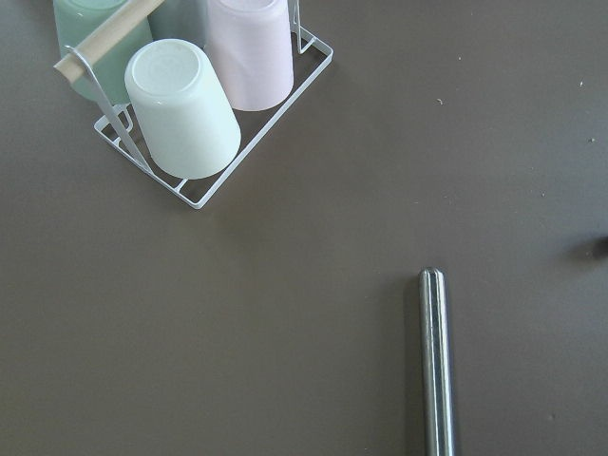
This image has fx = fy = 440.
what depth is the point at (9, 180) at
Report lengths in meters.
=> Close to 0.425 meters.
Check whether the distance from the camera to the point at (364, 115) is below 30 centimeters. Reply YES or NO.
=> NO
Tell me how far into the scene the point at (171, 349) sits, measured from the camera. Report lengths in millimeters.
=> It's about 397 millimeters away.
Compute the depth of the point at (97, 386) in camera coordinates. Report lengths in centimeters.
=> It's roughly 38.3 centimeters from the lens.
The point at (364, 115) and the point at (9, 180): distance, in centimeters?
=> That's roughly 36.1 centimeters.
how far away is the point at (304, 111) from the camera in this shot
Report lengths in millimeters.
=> The camera is 471 millimeters from the point at (304, 111).
